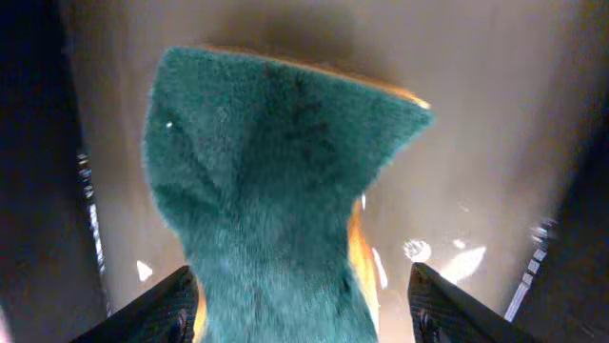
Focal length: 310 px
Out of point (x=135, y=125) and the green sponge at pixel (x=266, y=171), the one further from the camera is point (x=135, y=125).
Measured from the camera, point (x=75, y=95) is 10.1 cm away.
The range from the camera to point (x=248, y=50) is 9.7 cm.
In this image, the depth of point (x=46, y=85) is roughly 9.2 cm.
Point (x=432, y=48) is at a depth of 9.7 cm.
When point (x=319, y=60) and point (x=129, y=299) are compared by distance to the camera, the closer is point (x=319, y=60).
